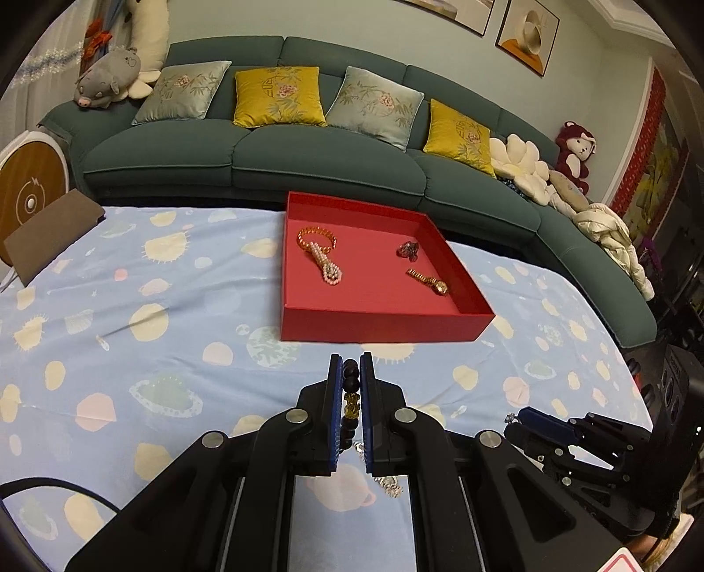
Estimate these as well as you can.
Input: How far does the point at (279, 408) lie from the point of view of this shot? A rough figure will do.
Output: 8 in
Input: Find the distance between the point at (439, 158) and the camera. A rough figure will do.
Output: 44 in
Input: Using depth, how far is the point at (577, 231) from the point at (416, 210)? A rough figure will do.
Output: 36 in
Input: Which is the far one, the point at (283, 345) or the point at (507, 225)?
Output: the point at (507, 225)
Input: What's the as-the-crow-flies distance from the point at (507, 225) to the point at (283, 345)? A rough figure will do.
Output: 46 in
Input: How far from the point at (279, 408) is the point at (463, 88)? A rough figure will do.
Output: 73 in
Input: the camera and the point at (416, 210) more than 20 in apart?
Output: yes
